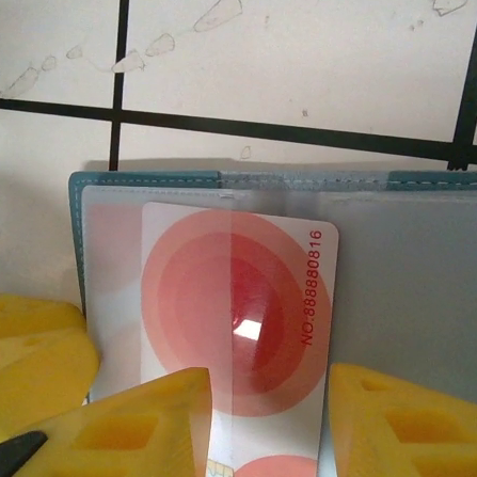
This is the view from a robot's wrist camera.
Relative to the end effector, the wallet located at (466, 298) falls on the right.
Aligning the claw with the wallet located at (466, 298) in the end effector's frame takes 4.2 cm right and 2.0 cm up.
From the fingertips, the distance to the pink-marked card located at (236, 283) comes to 2.6 cm.
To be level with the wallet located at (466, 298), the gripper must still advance 0.6 cm.
